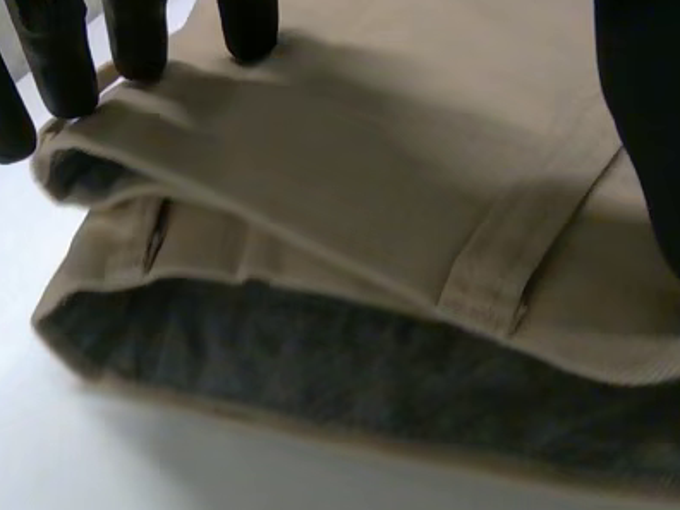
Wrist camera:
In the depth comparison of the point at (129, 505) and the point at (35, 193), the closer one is the point at (129, 505).
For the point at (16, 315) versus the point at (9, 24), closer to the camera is the point at (16, 315).
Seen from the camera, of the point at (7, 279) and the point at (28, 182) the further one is the point at (28, 182).
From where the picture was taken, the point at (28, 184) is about 35.9 cm away.
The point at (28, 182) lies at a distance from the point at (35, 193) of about 2.4 cm.
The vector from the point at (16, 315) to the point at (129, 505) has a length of 12.2 cm.
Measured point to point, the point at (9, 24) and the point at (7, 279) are 40.1 cm apart.
